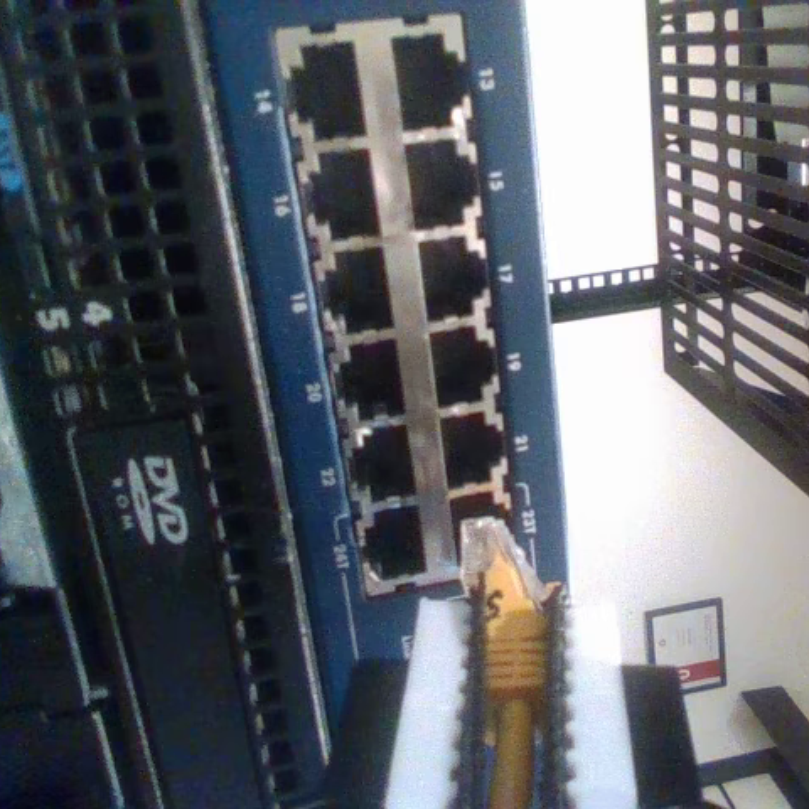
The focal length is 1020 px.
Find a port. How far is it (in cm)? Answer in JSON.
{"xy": [455, 273], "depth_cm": 15.5}
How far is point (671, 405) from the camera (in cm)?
297.4
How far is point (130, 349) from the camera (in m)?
0.137
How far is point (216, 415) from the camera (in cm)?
14.3
